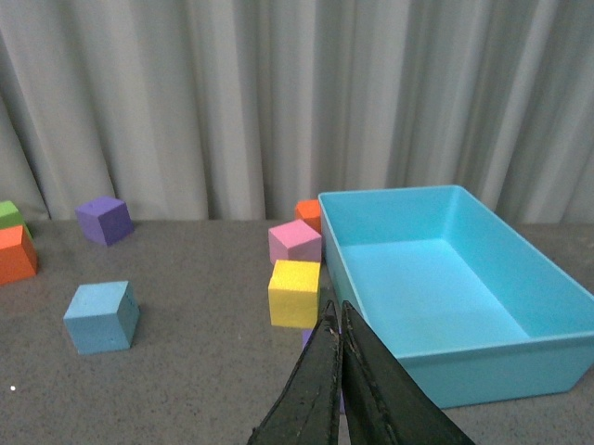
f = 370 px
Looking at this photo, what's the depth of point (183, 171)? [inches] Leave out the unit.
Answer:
26.5
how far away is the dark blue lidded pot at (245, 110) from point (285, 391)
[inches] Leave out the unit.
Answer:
no dark blue lidded pot in view
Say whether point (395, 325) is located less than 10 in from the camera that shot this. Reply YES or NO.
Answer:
NO
